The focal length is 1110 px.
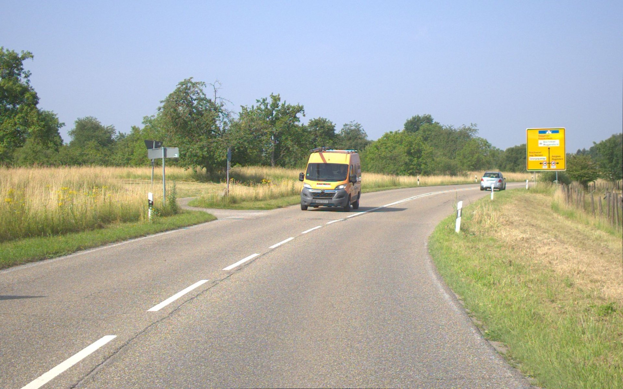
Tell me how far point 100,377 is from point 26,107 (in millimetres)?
59276

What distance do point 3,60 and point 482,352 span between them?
6003 centimetres

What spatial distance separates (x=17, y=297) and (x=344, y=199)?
107 ft

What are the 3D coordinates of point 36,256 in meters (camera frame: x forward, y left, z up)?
(19.76, 4.86, -1.17)

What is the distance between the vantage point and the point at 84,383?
8.21 metres

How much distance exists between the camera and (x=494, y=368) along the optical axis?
9150 mm

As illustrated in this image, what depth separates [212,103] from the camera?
78582mm

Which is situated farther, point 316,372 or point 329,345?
point 329,345

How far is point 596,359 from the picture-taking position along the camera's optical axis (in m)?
8.77

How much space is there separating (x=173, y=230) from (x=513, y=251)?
9.70 meters

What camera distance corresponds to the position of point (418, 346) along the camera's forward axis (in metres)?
10.3

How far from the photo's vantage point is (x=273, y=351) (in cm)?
983

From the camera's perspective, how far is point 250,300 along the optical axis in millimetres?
14049

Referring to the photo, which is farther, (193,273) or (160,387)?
(193,273)

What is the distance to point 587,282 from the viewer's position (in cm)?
1658

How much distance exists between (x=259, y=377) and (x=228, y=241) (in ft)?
57.2

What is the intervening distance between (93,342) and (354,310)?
12.4 ft

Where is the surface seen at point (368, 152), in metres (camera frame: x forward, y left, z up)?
(50.53, -2.68, 1.71)

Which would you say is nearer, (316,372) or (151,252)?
(316,372)

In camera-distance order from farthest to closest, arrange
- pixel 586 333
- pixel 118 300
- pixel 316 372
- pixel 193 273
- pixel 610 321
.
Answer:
pixel 193 273
pixel 118 300
pixel 610 321
pixel 586 333
pixel 316 372

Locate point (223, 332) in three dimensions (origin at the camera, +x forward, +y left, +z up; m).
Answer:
(11.26, 0.87, -1.43)

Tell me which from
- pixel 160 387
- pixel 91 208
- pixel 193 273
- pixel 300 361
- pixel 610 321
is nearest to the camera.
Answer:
pixel 160 387

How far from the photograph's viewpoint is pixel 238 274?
17912 mm
